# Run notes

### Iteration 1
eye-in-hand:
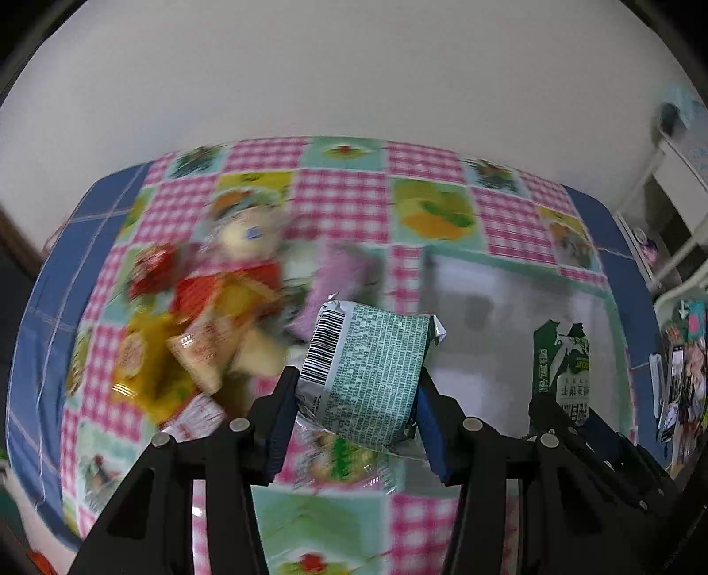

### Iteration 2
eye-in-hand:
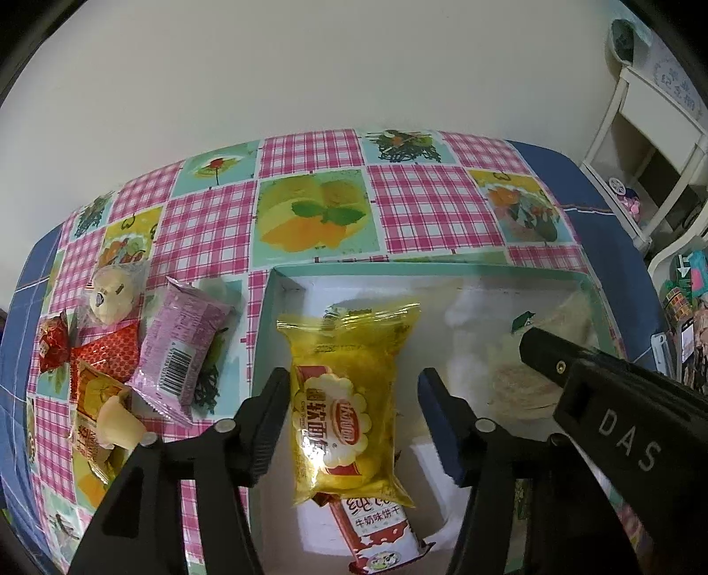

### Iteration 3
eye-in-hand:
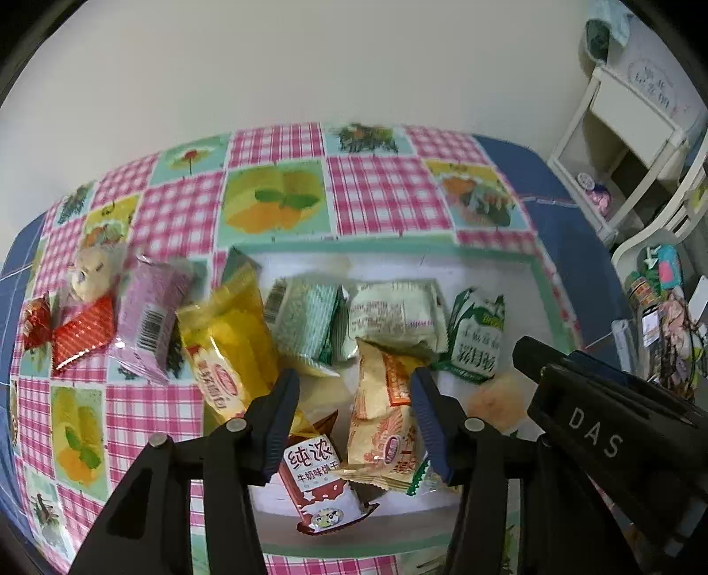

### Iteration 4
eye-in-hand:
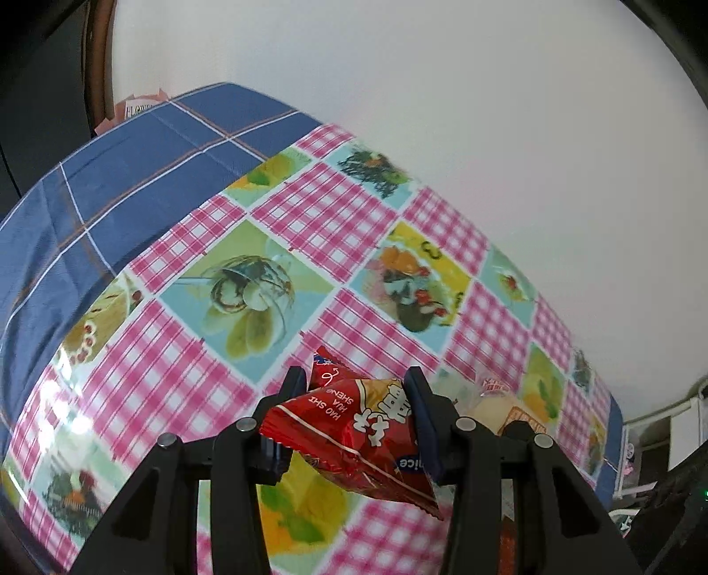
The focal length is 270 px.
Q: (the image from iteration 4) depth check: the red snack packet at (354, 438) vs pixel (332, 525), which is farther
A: Pixel (332, 525).
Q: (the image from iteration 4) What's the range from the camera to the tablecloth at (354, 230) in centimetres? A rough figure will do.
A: 28 cm.
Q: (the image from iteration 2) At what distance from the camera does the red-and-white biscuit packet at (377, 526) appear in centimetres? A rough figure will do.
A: 12 cm.
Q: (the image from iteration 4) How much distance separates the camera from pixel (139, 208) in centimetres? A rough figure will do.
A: 21 cm.
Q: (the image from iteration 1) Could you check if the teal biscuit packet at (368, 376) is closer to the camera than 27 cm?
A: Yep.
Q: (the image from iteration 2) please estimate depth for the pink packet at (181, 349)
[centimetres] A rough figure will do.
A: 16 cm.
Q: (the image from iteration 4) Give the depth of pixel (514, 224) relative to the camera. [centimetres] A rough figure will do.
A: 33 cm.
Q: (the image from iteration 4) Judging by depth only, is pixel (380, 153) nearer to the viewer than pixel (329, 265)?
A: Nope.
